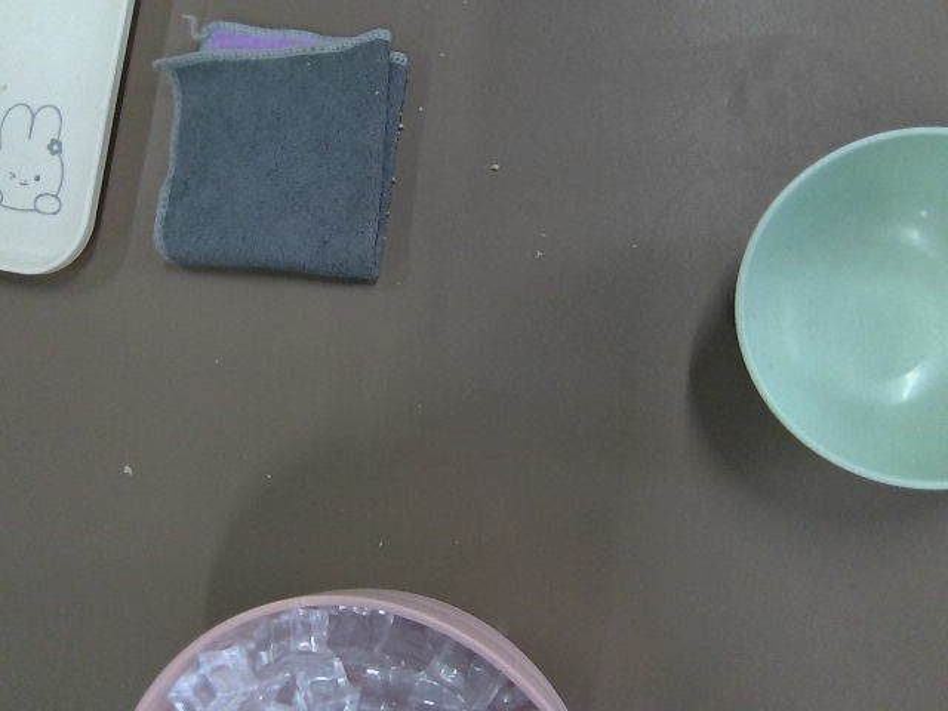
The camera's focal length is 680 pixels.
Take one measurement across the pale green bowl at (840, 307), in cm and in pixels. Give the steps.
Physical span ≈ 12.1 cm
Opposite edges: (842, 148), (842, 465)
Span in pixels = 465 - 148 = 317 px
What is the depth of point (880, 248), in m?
0.30
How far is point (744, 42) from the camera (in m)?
0.33
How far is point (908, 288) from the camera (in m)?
0.30
